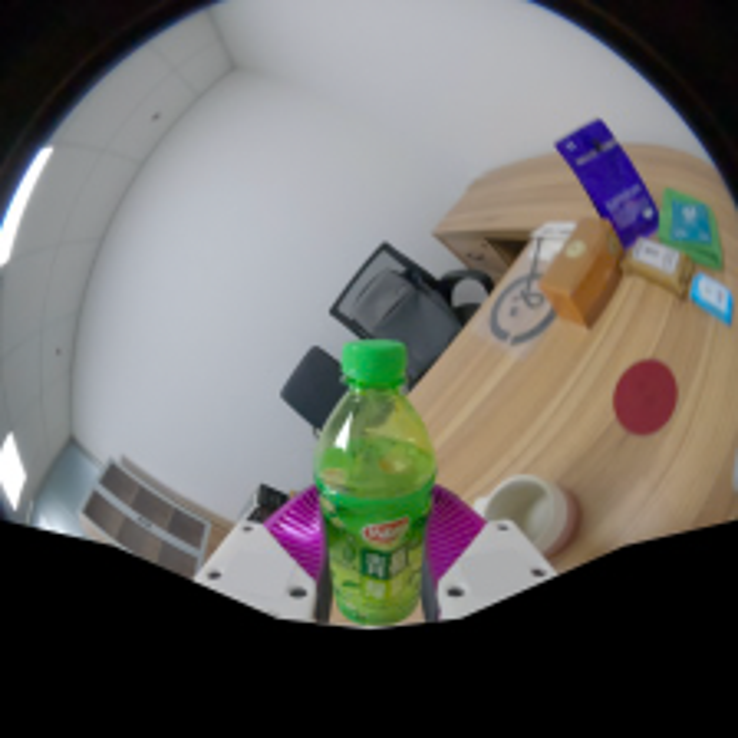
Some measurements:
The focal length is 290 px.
Q: Is the curved light wooden table at pixel (545, 397) or is the black office chair at pixel (387, 298) the farther one from the camera?
A: The black office chair, it's more distant.
Q: Compute the norm of the vector from the black office chair at pixel (387, 298) to the curved light wooden table at pixel (545, 397). (in m)
A: Close to 0.86 metres.
Q: Camera-to-point at (255, 166) range (m)?
A: Its depth is about 1.22 metres.
Q: Estimate how far from the lens the point at (182, 538) is. (in m)
A: Close to 1.68 metres.
Q: what's the real distance the point at (182, 538) to the point at (601, 261)
(in m)
A: I'd say 2.85 metres.
Q: Now find how far the point at (176, 275) is from the point at (601, 327). (in m)
A: About 1.91 metres, straight-line.
Q: Taking the point at (601, 261) as the reference, how far behind it is the point at (182, 367) in depth (m)?
A: About 1.33 metres further away.
